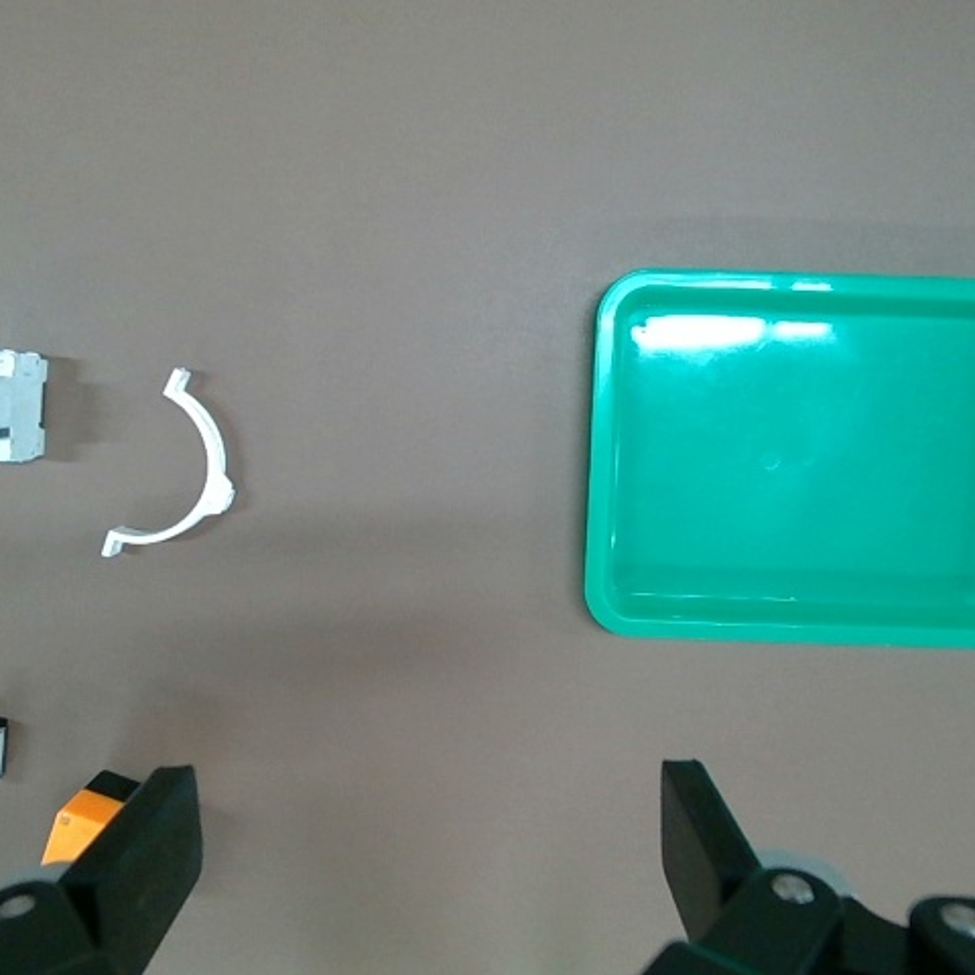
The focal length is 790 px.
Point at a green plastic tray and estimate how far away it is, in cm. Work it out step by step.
Pixel: (827, 447)
Opposite edges: (822, 640), (834, 277)
Size in pixels = √((834 − 822)² + (640 − 277)²) = 363 px
Physical size ≈ 26.1 cm
Depth = focal length × physical size ÷ size in pixels = 790 × 26.1 ÷ 363 = 56.8 cm
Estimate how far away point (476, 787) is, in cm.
62.1
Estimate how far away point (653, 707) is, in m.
0.609
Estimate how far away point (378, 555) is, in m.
0.601
